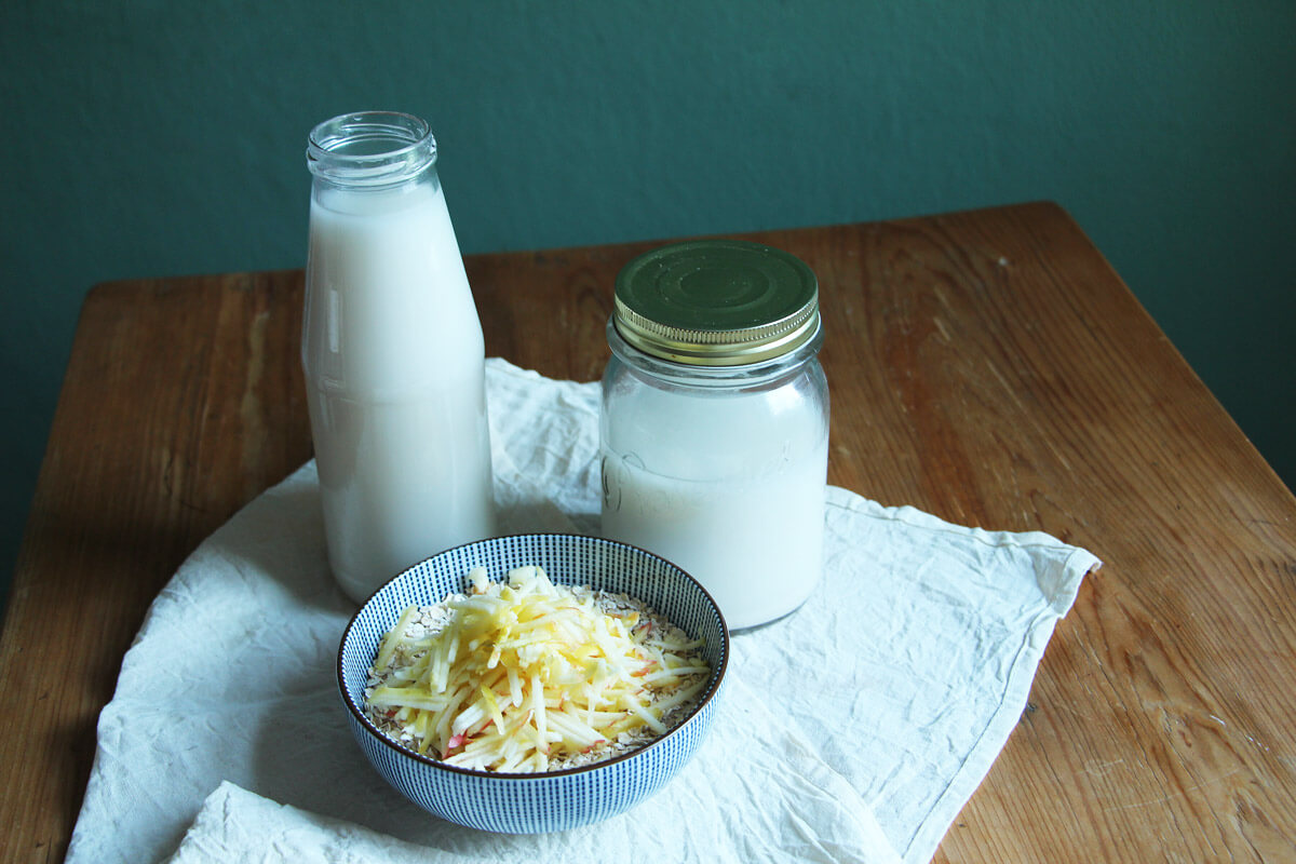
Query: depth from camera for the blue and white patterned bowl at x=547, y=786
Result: 22.8 in
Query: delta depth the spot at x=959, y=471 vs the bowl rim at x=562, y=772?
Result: 8.4 in
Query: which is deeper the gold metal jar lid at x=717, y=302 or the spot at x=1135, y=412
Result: The spot at x=1135, y=412
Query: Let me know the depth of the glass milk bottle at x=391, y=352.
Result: 25.9 in
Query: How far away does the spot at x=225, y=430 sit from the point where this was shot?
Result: 33.0 in
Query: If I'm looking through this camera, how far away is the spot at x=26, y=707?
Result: 26.2 in
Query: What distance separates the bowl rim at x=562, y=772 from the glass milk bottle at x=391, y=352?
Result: 6.8 in
